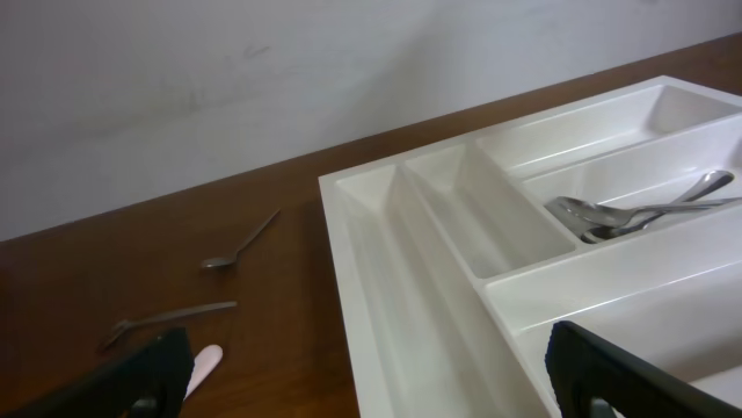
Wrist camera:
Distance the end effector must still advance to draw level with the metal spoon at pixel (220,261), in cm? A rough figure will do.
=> 28 centimetres
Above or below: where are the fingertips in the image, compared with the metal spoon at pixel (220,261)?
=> Below
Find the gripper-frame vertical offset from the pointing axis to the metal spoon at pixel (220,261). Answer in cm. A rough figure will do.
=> Down by 16 centimetres
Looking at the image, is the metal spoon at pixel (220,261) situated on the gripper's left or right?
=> Left
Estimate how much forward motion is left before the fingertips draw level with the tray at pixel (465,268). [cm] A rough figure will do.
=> 15 centimetres
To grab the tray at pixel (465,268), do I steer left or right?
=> Right
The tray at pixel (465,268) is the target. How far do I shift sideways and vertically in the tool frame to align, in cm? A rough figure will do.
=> Right by 7 centimetres and down by 8 centimetres
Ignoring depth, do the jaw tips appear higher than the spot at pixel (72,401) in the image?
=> Yes
